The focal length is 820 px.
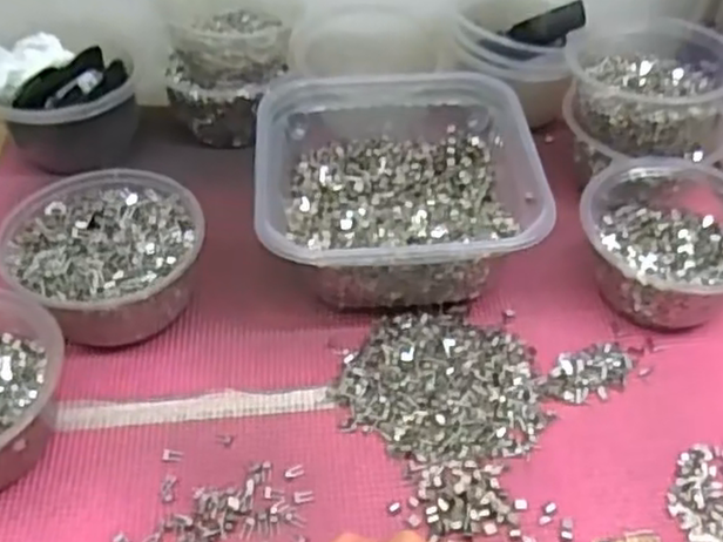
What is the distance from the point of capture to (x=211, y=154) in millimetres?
635

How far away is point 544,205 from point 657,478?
164 mm

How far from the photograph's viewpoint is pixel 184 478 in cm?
43.3

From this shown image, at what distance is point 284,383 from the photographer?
0.479m

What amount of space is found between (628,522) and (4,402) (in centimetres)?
32.3

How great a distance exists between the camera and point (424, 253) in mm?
465

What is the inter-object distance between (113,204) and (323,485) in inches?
8.62

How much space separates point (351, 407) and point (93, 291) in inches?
6.13

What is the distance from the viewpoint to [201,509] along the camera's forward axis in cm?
41.8

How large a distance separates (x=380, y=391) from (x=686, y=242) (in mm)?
223

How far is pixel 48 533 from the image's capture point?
415 millimetres

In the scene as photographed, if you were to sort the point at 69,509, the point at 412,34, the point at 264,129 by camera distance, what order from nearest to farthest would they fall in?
the point at 69,509, the point at 264,129, the point at 412,34

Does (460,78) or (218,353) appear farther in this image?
(460,78)

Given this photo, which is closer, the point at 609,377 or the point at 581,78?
the point at 609,377

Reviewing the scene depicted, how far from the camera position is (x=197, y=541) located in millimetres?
407

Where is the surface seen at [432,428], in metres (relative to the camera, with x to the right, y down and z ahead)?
(0.039, 0.087, 0.447)

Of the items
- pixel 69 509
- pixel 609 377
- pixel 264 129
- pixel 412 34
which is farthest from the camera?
pixel 412 34

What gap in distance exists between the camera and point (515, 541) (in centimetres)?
40.4

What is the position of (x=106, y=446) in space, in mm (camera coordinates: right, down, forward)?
(-138, 95, 449)

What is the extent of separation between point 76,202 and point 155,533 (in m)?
0.214

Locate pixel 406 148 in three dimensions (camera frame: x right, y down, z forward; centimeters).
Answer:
(3.2, -8.7, 57.5)

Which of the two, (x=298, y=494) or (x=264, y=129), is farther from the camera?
(x=264, y=129)

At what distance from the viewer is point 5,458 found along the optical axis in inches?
16.12
